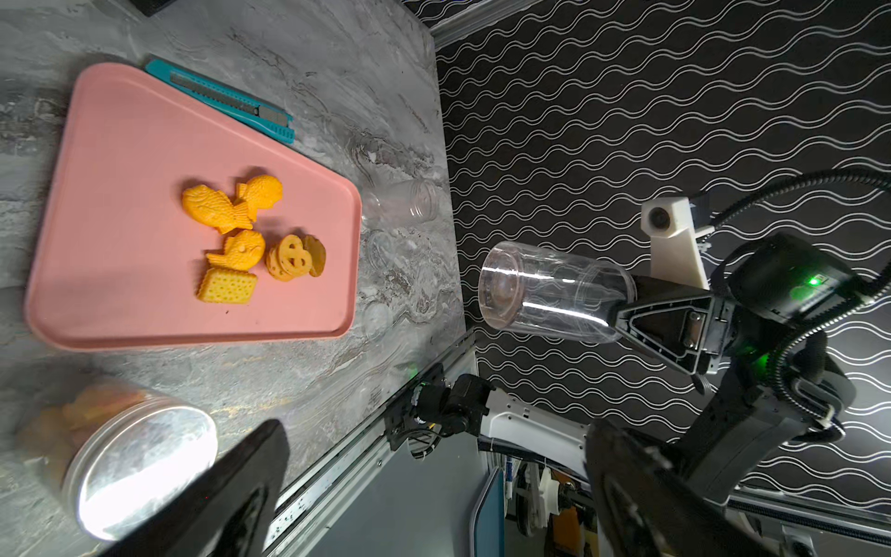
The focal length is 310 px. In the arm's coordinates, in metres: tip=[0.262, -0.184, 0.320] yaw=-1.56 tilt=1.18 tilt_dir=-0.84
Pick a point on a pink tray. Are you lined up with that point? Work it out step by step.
Pink tray: pixel (119, 268)
Where the gripper would land if it went straight down: (93, 371)
Gap right in the picture ≈ 0.002 m
Gap up in the picture ≈ 0.077 m
Picture right, in the arm's axes = (cos(yaw), sin(yaw)) = (cos(-1.56), sin(-1.56)) = (0.011, -1.000)
Picture up, in the arm's axes = (-sin(yaw), cos(yaw)) = (1.000, 0.011)
Move = gap right × picture right + gap up × picture up = 0.002 × (0.011, -1.000) + 0.077 × (1.000, 0.011) = (0.077, -0.001) m
New position = tip + move = (0.262, -0.184) + (0.077, -0.001) = (0.339, -0.185) m
Distance to move = √(0.077² + (-0.001)²) = 0.077 m
Lined up (within 0.02 m)? 0.077 ≥ 0.02, so no
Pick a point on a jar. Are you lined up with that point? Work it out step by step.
Jar: pixel (116, 447)
Where the gripper would land if it went straight down: (93, 371)
Gap right in the picture ≈ -0.017 m (measured in the arm's xy plane; from this camera angle, the point appears right of the landing spot)
Gap up in the picture ≈ -0.027 m
Picture right, in the arm's axes = (cos(yaw), sin(yaw)) = (cos(-1.56), sin(-1.56)) = (0.011, -1.000)
Picture up, in the arm's axes = (-sin(yaw), cos(yaw)) = (1.000, 0.011)
Move = gap right × picture right + gap up × picture up = -0.017 × (0.011, -1.000) + (-0.027) × (1.000, 0.011) = (-0.027, 0.017) m
New position = tip + move = (0.262, -0.184) + (-0.027, 0.017) = (0.235, -0.167) m
Distance to move = √((-0.027)² + 0.017²) = 0.032 m
Lined up (within 0.02 m)? 0.032 ≥ 0.02, so no
